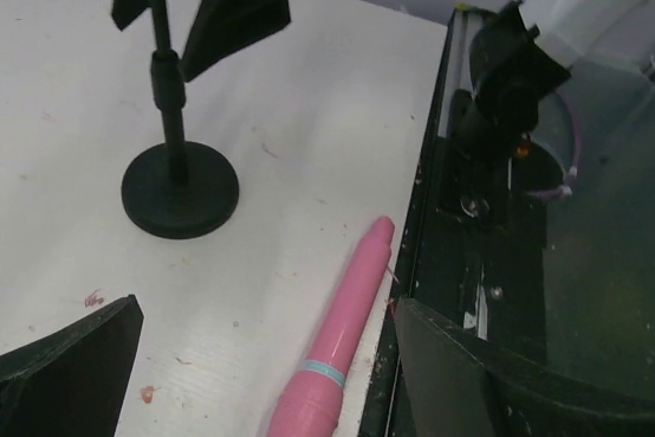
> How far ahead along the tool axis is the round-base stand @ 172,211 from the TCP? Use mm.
214 millimetres
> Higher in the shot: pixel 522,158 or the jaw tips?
pixel 522,158
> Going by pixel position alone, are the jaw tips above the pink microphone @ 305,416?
yes
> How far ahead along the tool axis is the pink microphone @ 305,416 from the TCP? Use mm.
33 millimetres
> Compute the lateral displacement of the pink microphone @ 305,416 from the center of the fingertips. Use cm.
1.9 centimetres to the right
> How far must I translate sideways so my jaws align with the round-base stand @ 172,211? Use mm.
96 millimetres to the left
